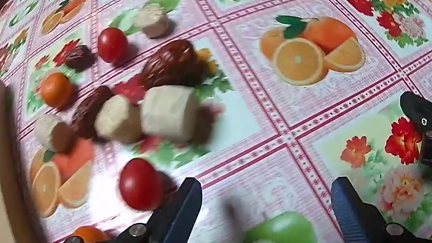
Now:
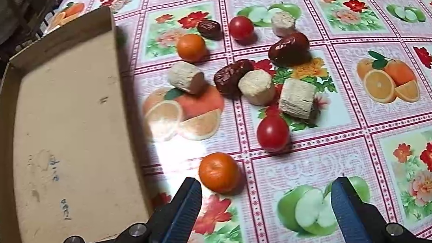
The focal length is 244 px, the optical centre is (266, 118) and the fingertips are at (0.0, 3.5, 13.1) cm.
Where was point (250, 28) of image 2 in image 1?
[123, 40]
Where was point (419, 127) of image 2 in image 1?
[374, 103]
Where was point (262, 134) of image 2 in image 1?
[123, 192]
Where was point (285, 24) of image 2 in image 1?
[152, 20]
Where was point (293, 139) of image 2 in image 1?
[177, 181]
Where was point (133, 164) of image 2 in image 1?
out of view
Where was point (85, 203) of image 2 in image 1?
out of view
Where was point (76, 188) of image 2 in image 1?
out of view
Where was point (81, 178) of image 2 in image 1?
out of view
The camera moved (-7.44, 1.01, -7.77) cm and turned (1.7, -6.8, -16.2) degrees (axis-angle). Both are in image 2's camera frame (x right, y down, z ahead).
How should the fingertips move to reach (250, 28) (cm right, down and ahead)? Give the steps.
Same point in image 1: (123, 40)
Lens distortion: too large to triangulate
Estimated depth ≈ 27.1 cm
Right of the camera ≈ -1.8 cm
Down from the camera ≈ -10.5 cm
Offset = (right, down, depth) − fingertips = (-1.8, -10.5, 27.1) − (0.0, 3.5, 13.1) = (-1.8, -14.0, 14.0) cm
If I closed now, would that point be between the fingertips? no
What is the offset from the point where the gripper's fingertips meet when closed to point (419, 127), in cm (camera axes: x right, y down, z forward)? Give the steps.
Same point in image 1: (374, 103)
Lens distortion: large, but it mostly cancels out here
With the camera's turn undone = (374, 103) rotated by (-1.7, 6.8, 16.2) degrees = (409, 146)
Disparity in y = 146 − 127 = 19 px
Pixels from centre = 146 − 118 = 28 px
Depth = (focal length × move down − pixels from centre × move ahead) / disparity = (244 × 1.01 − 28 × (-7.77)) / 19 = (246.44 − (-217.56)) / 19 = 464 / 19 = 24.4 cm
Right of the camera ≈ 18.0 cm
Down from the camera ≈ 1.0 cm
Offset = (right, down, depth) − fingertips = (18.0, 1.0, 24.4) − (0.0, 3.5, 13.1) = (18.0, -2.5, 11.3) cm
If I closed now, would that point be between the fingertips? no
